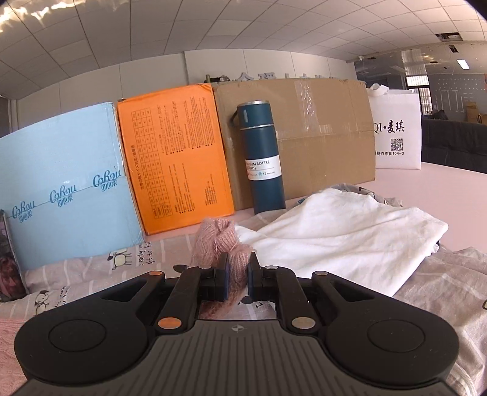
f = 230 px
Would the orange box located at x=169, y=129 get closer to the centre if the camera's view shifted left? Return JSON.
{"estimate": "yes"}

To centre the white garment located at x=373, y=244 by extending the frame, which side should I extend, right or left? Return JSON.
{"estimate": "right"}

